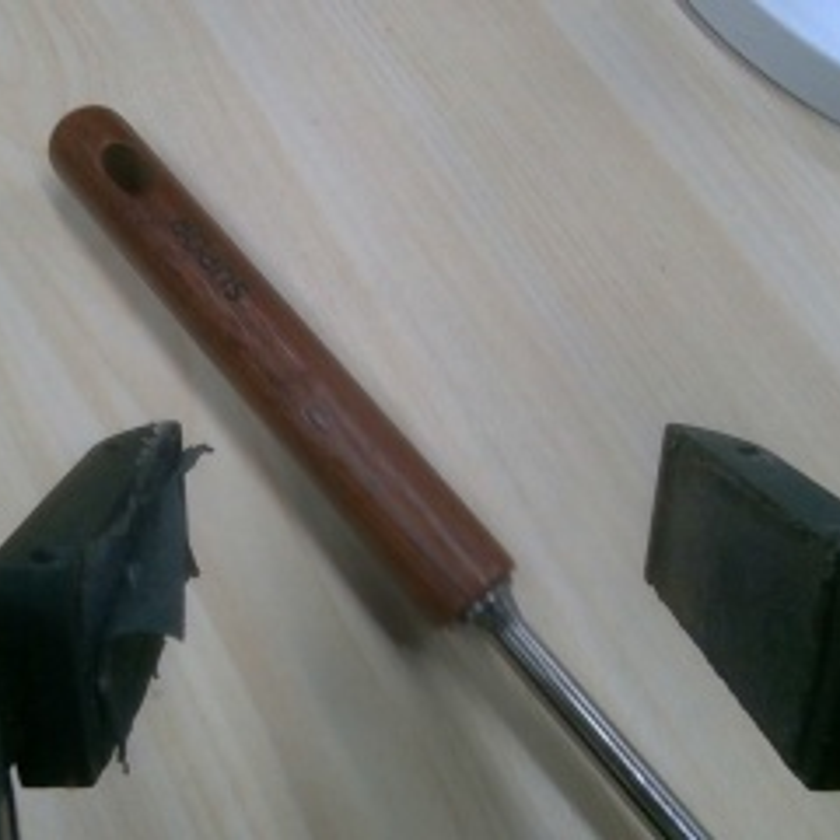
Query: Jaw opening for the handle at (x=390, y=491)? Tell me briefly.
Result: Something like 0.6 inches.
